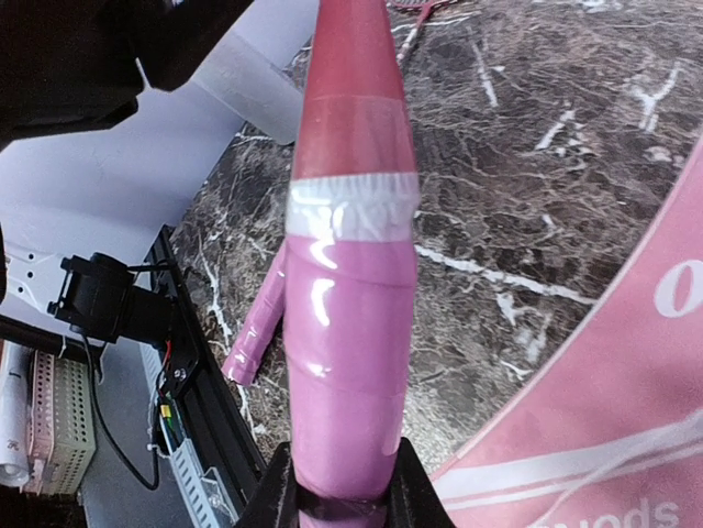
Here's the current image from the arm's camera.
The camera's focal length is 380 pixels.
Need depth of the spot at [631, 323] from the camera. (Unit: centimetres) about 14.0 centimetres
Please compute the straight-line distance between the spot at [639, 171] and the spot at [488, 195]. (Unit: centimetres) about 9.9 centimetres
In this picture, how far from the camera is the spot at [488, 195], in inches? about 8.9 inches
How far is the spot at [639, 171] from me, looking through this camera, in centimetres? about 16.3 centimetres
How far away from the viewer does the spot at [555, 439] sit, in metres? about 0.151 metres
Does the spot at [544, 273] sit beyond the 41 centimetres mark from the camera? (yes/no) no
